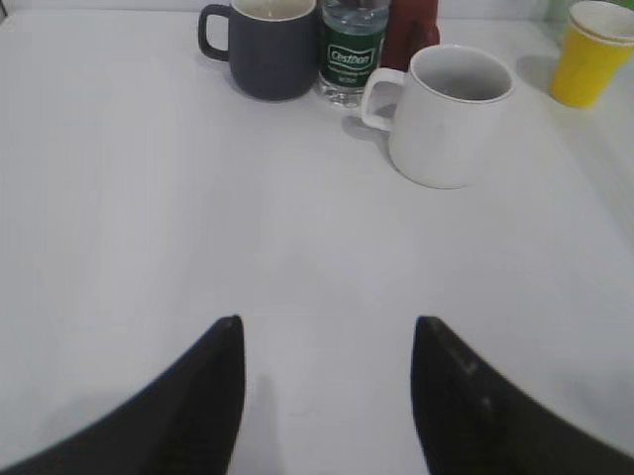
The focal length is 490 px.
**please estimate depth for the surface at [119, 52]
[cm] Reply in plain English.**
The surface at [119, 52] lies at roughly 53 cm from the camera.

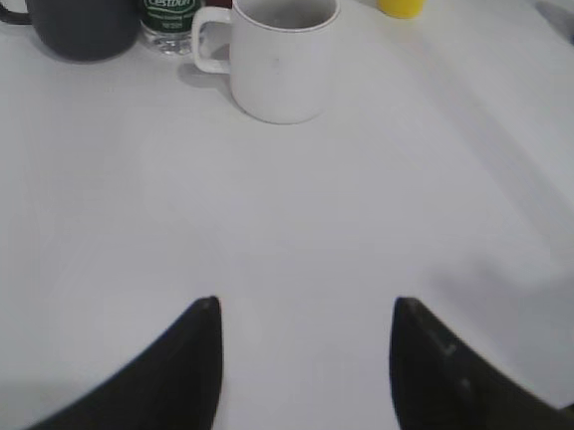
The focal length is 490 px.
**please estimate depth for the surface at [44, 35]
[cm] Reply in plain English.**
The surface at [44, 35] lies at roughly 42 cm from the camera.

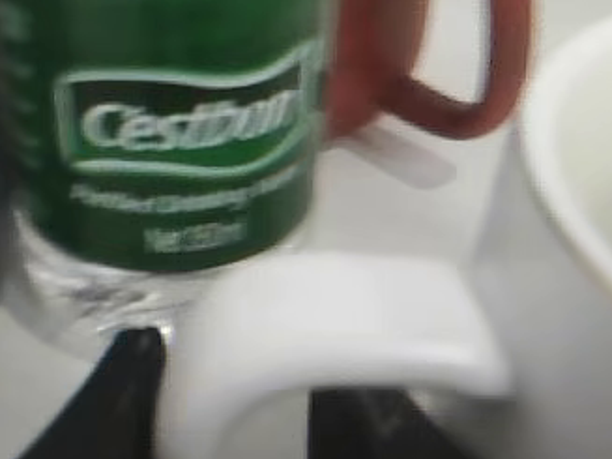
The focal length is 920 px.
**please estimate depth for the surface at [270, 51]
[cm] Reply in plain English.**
The surface at [270, 51] lies at roughly 14 cm from the camera.

